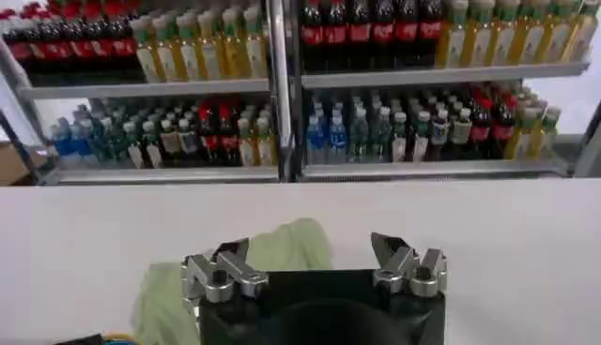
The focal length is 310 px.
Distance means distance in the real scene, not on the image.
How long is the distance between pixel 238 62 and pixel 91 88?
503mm

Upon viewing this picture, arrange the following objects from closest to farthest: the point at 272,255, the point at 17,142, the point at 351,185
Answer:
1. the point at 272,255
2. the point at 351,185
3. the point at 17,142

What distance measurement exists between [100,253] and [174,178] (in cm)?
88.4

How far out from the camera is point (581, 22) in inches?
35.41

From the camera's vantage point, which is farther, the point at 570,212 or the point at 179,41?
the point at 179,41

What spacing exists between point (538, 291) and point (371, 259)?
0.136 metres

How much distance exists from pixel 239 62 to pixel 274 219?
813 mm

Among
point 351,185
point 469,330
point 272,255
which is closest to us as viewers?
point 469,330

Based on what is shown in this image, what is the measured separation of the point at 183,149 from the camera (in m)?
1.167

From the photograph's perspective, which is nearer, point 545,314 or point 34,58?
point 545,314

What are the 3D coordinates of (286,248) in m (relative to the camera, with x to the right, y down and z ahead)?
(-0.017, 0.069, 0.305)

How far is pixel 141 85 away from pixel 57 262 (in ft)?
2.862

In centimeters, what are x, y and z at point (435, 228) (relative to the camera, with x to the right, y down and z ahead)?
(13.4, 5.1, 31.8)

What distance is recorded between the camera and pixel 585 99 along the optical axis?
4.810 feet

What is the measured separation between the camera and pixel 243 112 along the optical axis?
1172 mm

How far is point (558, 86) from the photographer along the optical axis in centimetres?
142.8

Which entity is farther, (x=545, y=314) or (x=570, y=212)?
(x=570, y=212)

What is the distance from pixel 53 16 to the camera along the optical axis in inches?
39.29

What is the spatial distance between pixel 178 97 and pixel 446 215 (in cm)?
124.1

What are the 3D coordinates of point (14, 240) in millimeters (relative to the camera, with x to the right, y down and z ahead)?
(-314, 67, 334)

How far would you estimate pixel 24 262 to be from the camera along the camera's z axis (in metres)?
0.306

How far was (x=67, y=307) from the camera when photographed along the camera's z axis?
0.261 metres

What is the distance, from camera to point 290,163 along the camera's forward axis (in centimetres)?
107.2
